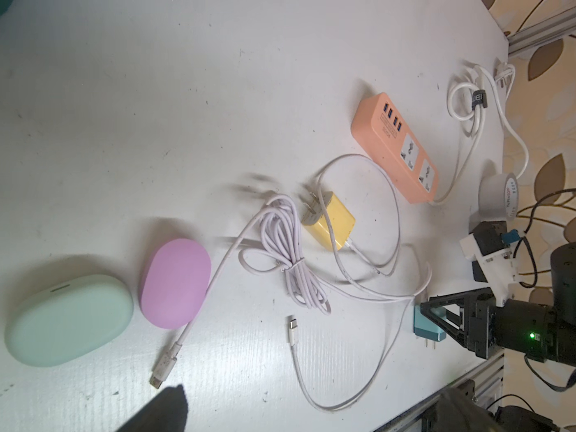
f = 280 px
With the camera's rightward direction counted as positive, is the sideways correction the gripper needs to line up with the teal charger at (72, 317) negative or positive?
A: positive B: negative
B: negative

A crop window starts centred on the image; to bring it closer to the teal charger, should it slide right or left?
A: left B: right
A: left

